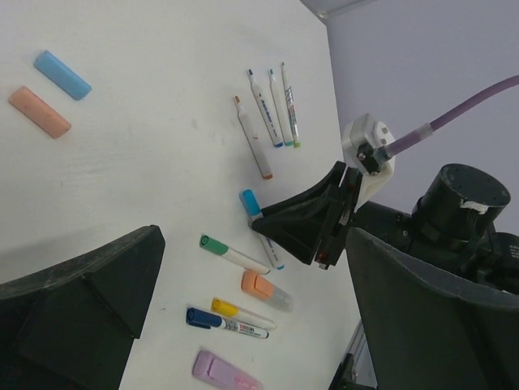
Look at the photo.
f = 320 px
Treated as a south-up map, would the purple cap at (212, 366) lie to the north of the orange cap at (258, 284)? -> yes
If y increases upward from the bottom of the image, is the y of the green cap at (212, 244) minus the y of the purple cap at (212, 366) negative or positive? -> positive
